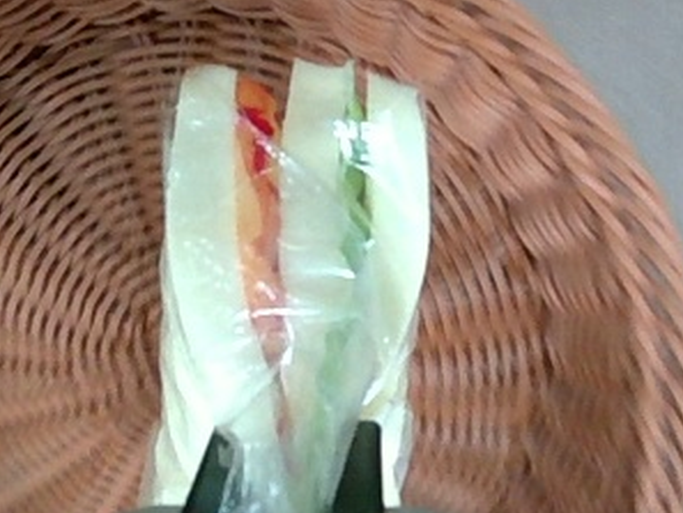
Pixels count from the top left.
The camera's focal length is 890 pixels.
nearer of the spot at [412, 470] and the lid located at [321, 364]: No lid in view
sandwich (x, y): [293, 261]
